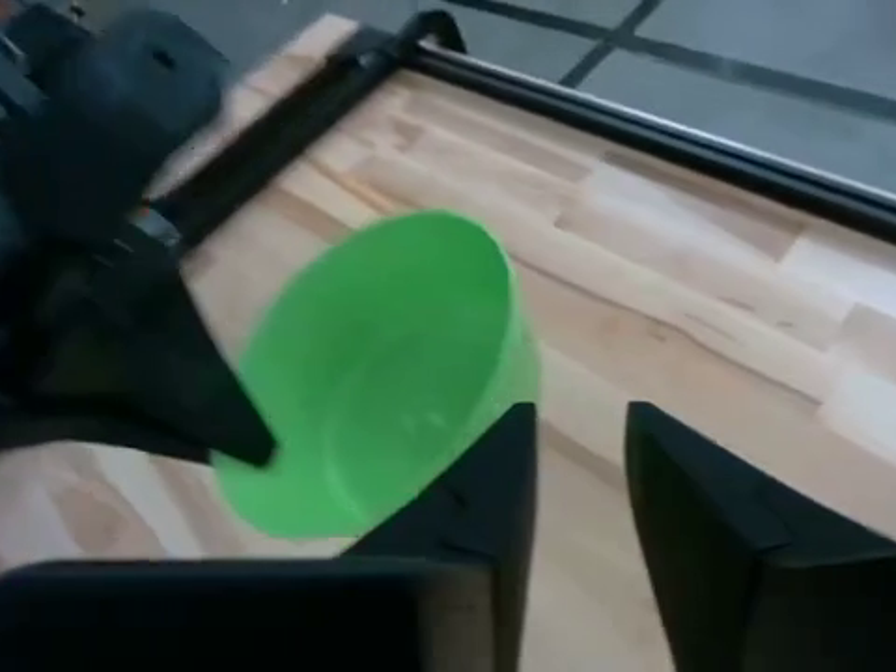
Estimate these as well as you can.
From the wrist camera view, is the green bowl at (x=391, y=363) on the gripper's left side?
yes

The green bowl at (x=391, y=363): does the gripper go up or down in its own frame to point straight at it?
down

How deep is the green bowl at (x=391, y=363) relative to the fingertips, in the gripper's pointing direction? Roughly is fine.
approx. 13 cm

